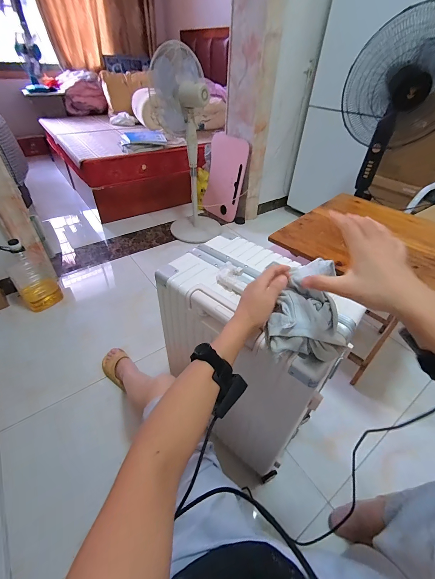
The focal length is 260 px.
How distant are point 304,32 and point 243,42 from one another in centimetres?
47.8

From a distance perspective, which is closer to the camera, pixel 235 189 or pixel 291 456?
pixel 291 456

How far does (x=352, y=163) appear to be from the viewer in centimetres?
193.0

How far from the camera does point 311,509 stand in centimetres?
80.9

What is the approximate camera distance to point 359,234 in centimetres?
34.0

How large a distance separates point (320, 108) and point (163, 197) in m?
1.31

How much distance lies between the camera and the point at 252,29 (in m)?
1.57

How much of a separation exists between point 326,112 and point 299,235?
1468mm

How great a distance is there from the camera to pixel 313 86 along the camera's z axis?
181.9 centimetres

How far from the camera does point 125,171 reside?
6.583ft

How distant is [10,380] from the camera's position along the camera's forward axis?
1.12 metres

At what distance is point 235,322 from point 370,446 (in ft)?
2.82

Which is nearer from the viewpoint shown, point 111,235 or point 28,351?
point 28,351

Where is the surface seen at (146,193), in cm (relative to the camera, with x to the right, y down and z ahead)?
(-56.5, -76.4, 209.0)

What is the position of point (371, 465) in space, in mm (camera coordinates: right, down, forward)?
(528, 603, 895)

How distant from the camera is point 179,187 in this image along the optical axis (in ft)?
7.05

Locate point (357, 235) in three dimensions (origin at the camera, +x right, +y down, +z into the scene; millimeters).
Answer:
(182, -70, 340)

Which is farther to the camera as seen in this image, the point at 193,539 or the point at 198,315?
the point at 198,315

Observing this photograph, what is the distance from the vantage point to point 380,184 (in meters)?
1.61

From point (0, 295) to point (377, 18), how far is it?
2.52m

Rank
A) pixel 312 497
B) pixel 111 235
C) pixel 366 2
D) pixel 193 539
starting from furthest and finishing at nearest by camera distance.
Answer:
1. pixel 111 235
2. pixel 366 2
3. pixel 312 497
4. pixel 193 539

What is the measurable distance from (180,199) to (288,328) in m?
2.00

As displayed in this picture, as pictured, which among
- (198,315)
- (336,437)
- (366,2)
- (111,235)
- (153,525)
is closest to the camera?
(153,525)
